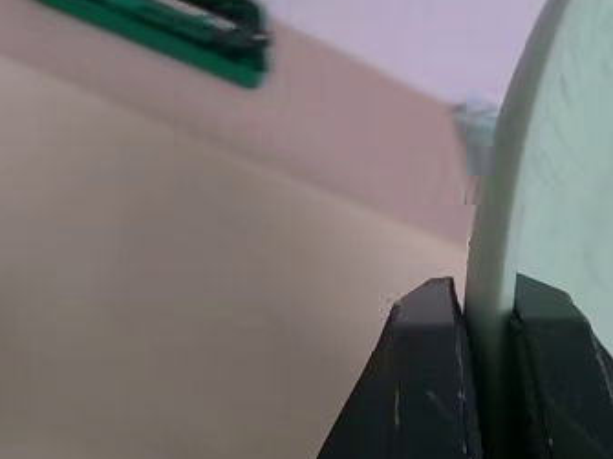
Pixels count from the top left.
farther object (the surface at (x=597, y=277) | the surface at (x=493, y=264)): The surface at (x=597, y=277)
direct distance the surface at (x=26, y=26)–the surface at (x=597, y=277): 0.380m
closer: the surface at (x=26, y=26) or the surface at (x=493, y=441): The surface at (x=493, y=441)
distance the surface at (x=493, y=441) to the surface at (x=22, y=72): 0.366m
